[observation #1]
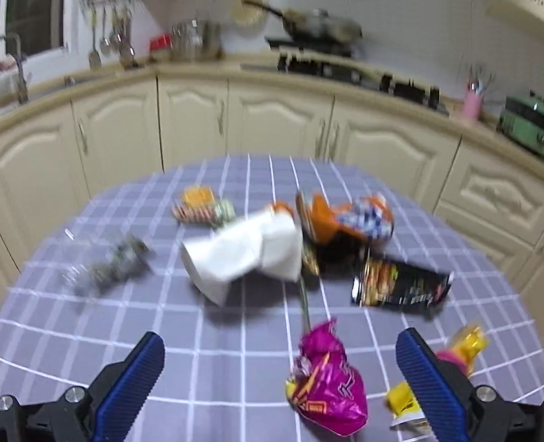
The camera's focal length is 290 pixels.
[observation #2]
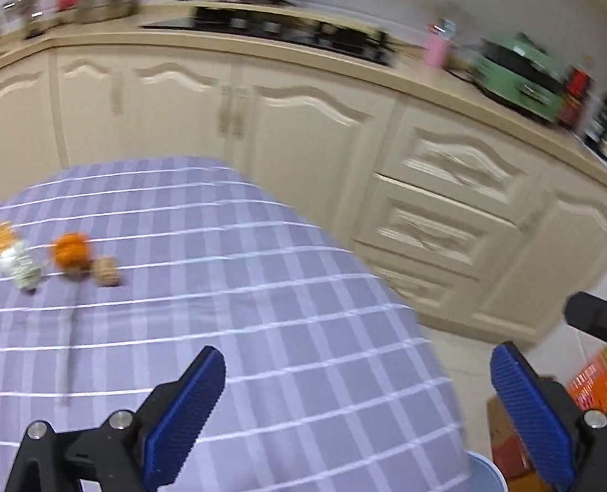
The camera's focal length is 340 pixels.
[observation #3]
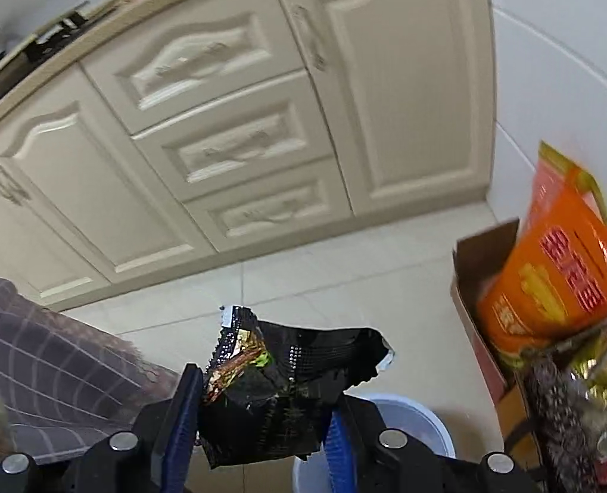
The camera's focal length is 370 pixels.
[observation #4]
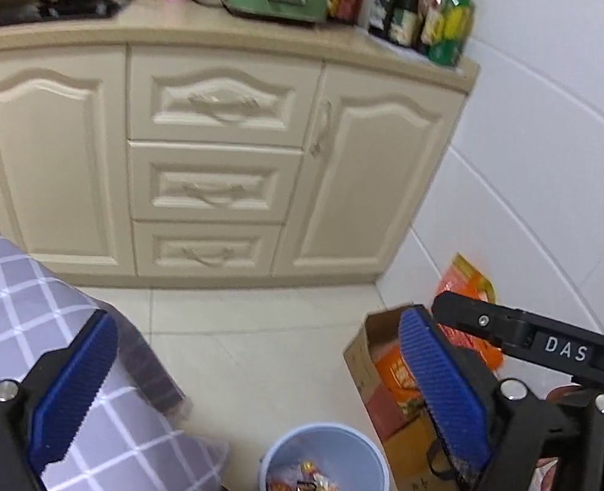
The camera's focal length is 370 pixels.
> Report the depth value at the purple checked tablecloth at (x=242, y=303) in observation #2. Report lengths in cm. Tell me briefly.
Roughly 26 cm.
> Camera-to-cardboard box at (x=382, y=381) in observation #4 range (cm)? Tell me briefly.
Close to 87 cm.
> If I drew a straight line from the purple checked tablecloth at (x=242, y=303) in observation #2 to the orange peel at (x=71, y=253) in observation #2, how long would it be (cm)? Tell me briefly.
About 16 cm, straight-line.
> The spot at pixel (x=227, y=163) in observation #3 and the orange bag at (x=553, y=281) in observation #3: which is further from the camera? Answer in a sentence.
The spot at pixel (x=227, y=163) in observation #3 sits farther back.
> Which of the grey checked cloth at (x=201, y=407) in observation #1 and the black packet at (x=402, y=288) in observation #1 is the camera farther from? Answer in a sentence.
The black packet is deeper.
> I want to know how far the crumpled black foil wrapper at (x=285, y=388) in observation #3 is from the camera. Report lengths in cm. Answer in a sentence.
The crumpled black foil wrapper at (x=285, y=388) in observation #3 sits about 10 cm away.
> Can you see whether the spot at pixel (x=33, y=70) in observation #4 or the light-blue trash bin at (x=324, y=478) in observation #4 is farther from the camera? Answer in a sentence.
The light-blue trash bin at (x=324, y=478) in observation #4, it's more distant.
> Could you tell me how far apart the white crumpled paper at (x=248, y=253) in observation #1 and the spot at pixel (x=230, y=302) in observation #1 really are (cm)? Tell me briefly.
About 5 cm, straight-line.
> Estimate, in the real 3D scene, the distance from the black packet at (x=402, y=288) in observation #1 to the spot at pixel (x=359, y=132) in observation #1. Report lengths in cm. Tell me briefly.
Somewhere around 72 cm.
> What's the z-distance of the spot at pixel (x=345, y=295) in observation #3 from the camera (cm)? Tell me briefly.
Around 96 cm.
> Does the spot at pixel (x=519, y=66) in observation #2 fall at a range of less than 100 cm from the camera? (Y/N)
Y.
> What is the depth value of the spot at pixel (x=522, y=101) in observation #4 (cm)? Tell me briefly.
About 69 cm.
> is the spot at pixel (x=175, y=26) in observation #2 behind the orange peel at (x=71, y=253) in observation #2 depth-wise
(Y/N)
Y.
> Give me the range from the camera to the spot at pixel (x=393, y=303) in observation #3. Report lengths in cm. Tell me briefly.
Maybe 91 cm.
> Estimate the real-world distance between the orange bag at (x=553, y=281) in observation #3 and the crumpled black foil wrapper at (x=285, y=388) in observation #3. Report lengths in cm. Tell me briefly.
Around 63 cm, point to point.
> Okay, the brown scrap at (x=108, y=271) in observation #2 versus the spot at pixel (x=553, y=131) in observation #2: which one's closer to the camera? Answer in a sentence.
The closer one is the brown scrap at (x=108, y=271) in observation #2.
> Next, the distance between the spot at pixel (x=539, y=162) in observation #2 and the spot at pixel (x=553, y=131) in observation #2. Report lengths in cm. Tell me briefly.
About 17 cm.
